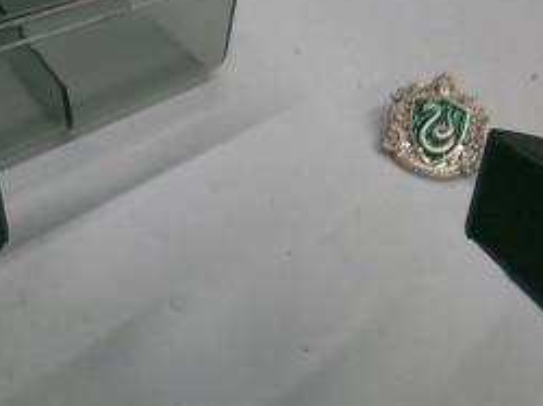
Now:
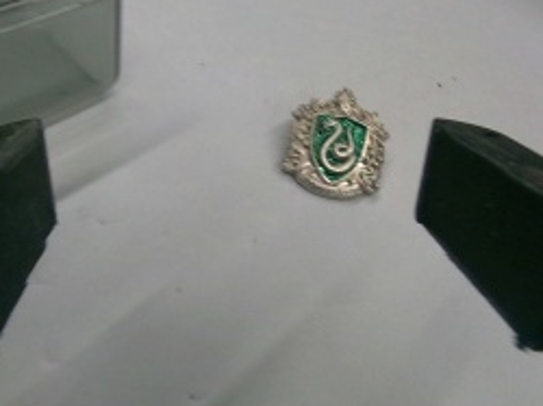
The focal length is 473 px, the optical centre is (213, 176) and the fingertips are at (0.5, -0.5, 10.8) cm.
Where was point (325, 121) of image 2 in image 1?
[424, 103]
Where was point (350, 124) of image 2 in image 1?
[450, 108]
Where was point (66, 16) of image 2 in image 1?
[176, 0]
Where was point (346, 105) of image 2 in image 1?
[445, 89]
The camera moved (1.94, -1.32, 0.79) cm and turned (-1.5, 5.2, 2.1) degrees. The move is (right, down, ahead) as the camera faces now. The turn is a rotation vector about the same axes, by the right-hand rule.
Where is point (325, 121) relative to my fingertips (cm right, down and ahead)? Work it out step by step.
In image 1: (424, 103)
Lens distortion: small
Corrected for the turn = (424, 103) rotated by (1.5, -5.2, -2.1) degrees = (372, 86)
Shift in x = 372 - 325 = 47 px
Pixels from centre = 372 - 213 = 159 px
Depth = (focal length * move right - pixels from centre * move ahead) / shift = (473 * 1.94 - 159 * 0.79) / 47 = (917.62 - 125.61) / 47 = 792.01 / 47 = 16.9 cm
Right of the camera = (x - centre x) * depth / focal length = (325 - 213) * 16.9 / 473 = 4.0 cm
Down from the camera = (y - centre y) * depth / focal length = (121 - 176) * 16.9 / 473 = -2.0 cm
Offset = (right, down, depth) - fingertips = (4.0, -2.0, 16.9) - (0.5, -0.5, 10.8) = (3.5, -1.5, 6.1) cm
Between the fingers? no
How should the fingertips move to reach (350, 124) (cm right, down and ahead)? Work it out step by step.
In image 1: (450, 108)
Lens distortion: small
Corrected for the turn = (450, 108) rotated by (1.5, -5.2, -2.1) degrees = (397, 91)
Shift in x = 397 - 350 = 47 px
Pixels from centre = 397 - 213 = 184 px
Depth = (focal length * move right - pixels from centre * move ahead) / shift = (473 * 1.94 - 184 * 0.79) / 47 = (917.62 - 145.36) / 47 = 772.26 / 47 = 16.4 cm
Right of the camera = (x - centre x) * depth / focal length = (350 - 213) * 16.4 / 473 = 4.8 cm
Down from the camera = (y - centre y) * depth / focal length = (124 - 176) * 16.4 / 473 = -1.8 cm
Offset = (right, down, depth) - fingertips = (4.8, -1.8, 16.4) - (0.5, -0.5, 10.8) = (4.3, -1.3, 5.6) cm
Between the fingers? no
